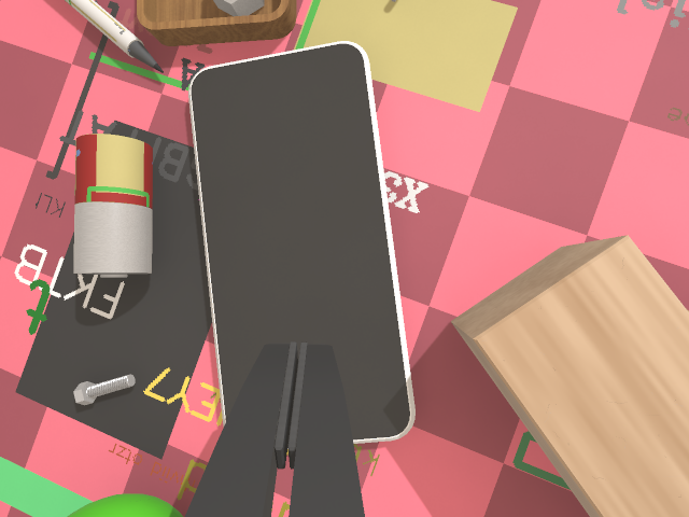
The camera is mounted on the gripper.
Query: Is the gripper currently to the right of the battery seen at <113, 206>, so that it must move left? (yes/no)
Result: yes
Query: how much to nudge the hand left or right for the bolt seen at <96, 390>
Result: About 8.6 cm left, I think.
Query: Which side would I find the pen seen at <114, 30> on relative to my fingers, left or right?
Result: Hmm, left.
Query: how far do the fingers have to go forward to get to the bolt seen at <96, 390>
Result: 2.4 cm from the fingertips.
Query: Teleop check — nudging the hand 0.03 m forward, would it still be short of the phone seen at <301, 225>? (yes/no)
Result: yes
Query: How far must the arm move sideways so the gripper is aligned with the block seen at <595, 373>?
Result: Maybe 7.7 cm right.
